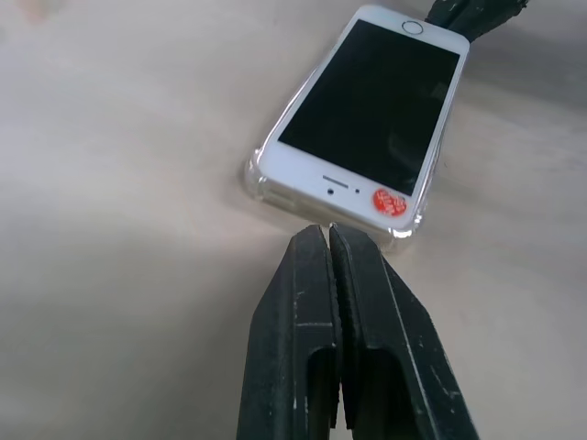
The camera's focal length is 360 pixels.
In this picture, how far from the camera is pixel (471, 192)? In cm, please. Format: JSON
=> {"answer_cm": 13.7}
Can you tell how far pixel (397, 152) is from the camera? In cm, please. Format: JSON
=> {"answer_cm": 13.0}
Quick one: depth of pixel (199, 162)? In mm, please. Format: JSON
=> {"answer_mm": 126}
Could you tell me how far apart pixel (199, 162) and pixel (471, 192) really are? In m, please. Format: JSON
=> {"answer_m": 0.101}
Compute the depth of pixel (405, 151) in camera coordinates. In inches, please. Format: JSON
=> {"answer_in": 5.2}
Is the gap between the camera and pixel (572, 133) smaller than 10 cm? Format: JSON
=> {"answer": false}
